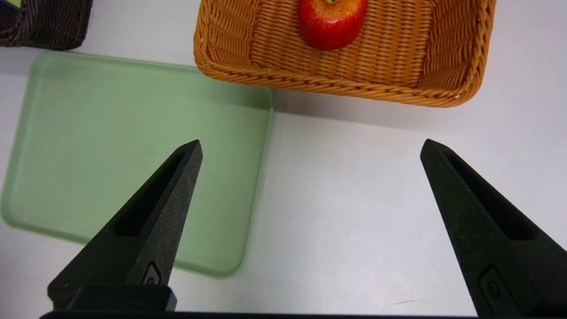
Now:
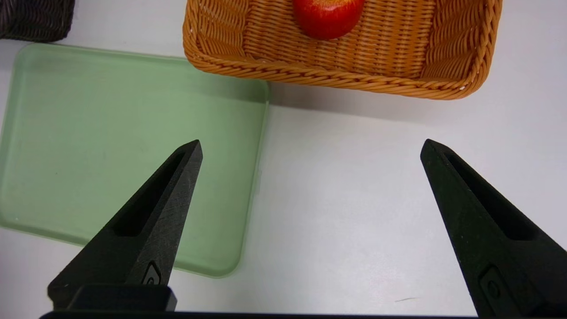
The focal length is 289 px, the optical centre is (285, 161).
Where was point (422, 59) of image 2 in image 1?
[420, 70]
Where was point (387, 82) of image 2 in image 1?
[386, 90]
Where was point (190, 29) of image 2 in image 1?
[201, 38]
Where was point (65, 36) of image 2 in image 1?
[80, 45]
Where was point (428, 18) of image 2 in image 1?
[425, 32]
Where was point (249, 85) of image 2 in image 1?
[254, 92]
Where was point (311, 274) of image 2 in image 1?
[312, 276]
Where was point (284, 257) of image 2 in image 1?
[286, 259]
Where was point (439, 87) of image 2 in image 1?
[435, 96]
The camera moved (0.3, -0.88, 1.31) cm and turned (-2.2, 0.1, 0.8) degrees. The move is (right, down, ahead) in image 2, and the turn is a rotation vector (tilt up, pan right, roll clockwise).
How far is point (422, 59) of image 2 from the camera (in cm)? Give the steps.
Match in image 1: (420, 70)
Lens distortion: small
With the camera's turn undone = (420, 70) rotated by (2.2, -0.1, -0.8) degrees = (420, 56)
Disparity in y = 56 - 59 = -3 px, too small to triangulate
Depth ~ 33.2 cm
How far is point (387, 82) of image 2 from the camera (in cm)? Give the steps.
Match in image 1: (386, 90)
Lens distortion: small
With the camera's turn undone = (386, 90) rotated by (2.2, -0.1, -0.8) degrees = (385, 77)
Disparity in y = 77 - 82 = -5 px, too small to triangulate
Depth ~ 26.2 cm
